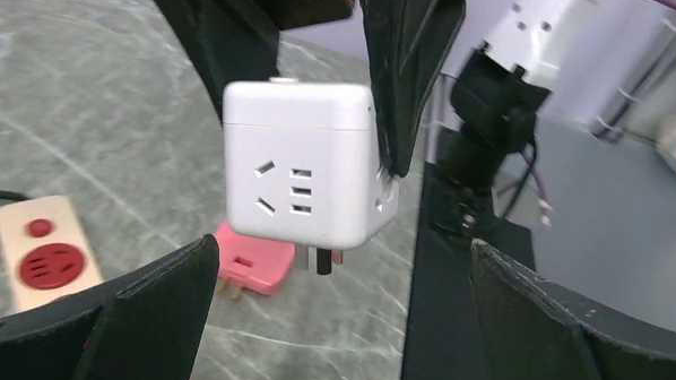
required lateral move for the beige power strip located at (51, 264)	Left
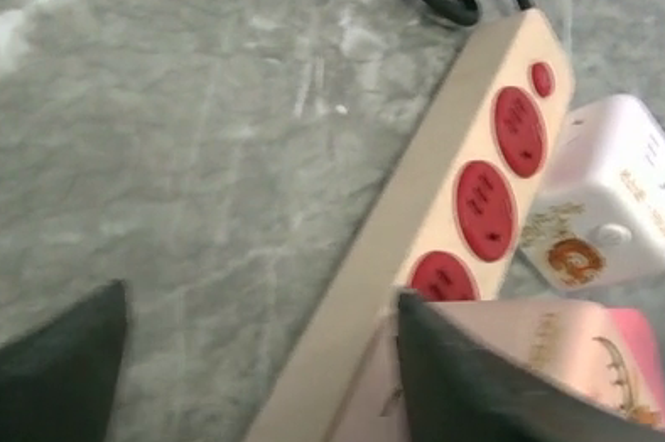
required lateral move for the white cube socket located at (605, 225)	Right
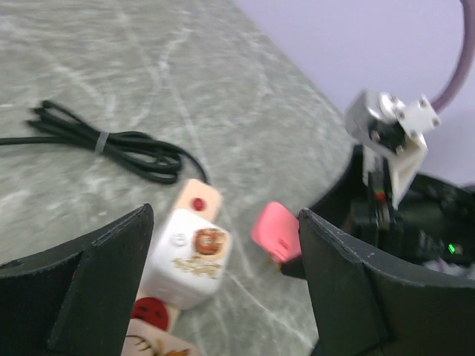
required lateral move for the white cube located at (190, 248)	Left
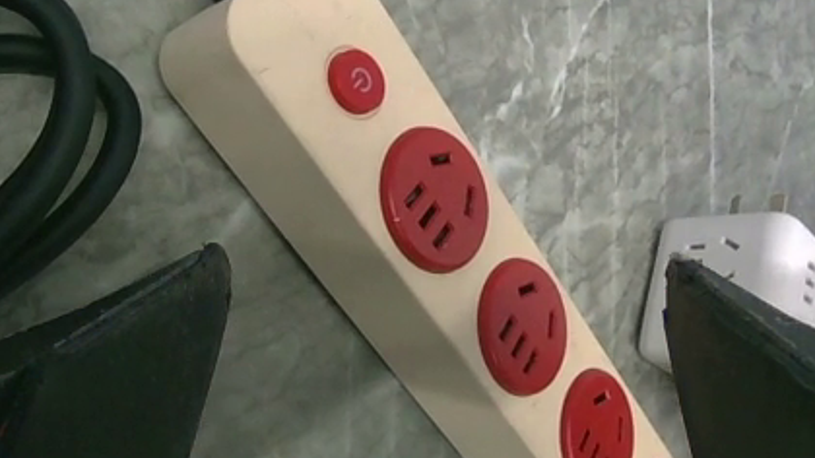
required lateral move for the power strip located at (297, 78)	Left
